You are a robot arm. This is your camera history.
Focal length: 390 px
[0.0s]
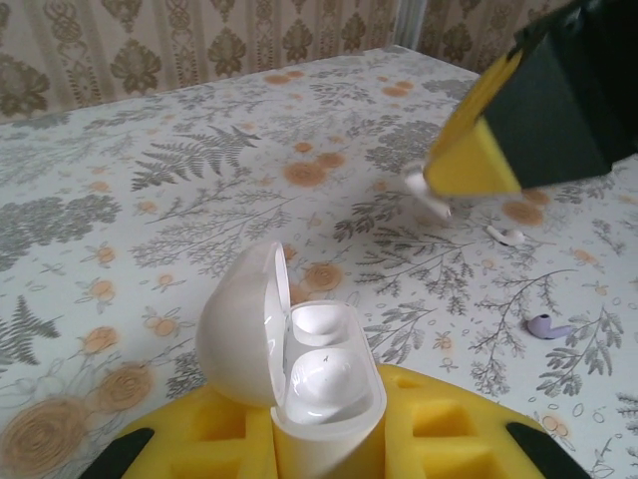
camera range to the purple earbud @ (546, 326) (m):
0.264
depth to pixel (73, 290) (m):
0.265
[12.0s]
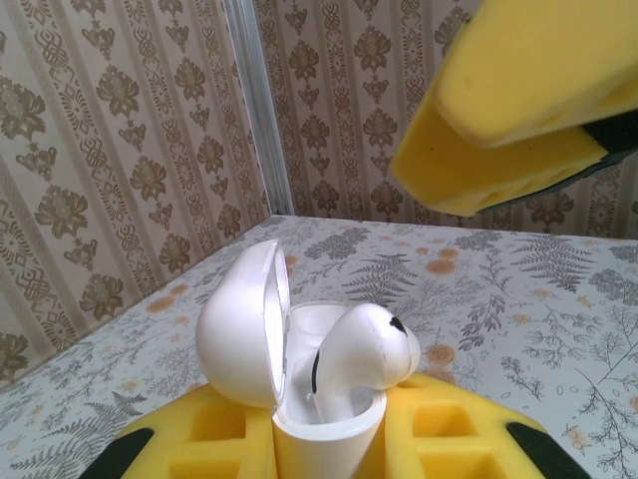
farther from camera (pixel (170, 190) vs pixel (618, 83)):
pixel (170, 190)
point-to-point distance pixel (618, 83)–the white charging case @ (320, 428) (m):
0.075
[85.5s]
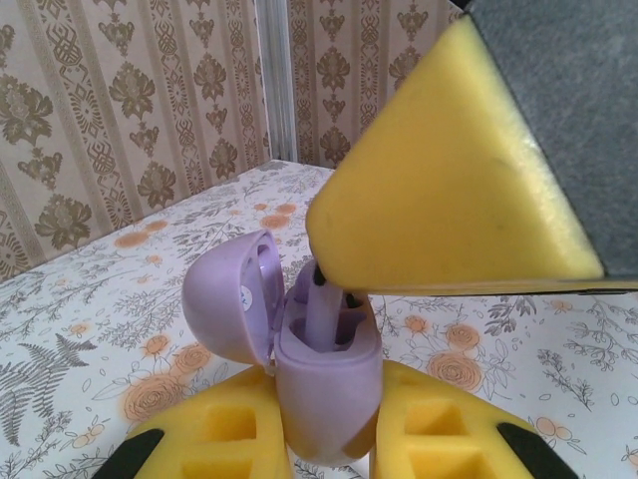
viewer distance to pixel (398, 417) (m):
0.065
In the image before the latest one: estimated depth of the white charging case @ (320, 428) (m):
0.069
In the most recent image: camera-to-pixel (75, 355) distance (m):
0.317
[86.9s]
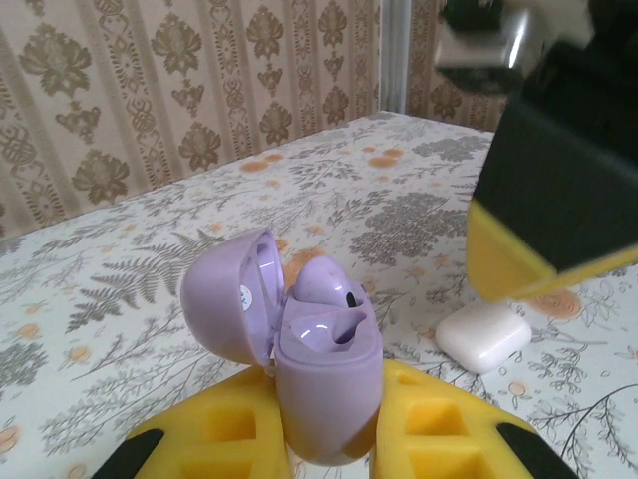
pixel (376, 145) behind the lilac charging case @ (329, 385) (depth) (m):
0.543
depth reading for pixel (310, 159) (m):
0.571
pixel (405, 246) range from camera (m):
0.369
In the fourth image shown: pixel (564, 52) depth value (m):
0.117
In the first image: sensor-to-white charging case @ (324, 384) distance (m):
0.072
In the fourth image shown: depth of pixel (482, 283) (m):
0.141
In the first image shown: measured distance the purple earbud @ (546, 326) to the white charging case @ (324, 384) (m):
0.248
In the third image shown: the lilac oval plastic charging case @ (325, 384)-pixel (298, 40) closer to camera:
lilac oval plastic charging case @ (325, 384)
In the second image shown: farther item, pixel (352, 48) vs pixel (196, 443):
pixel (352, 48)
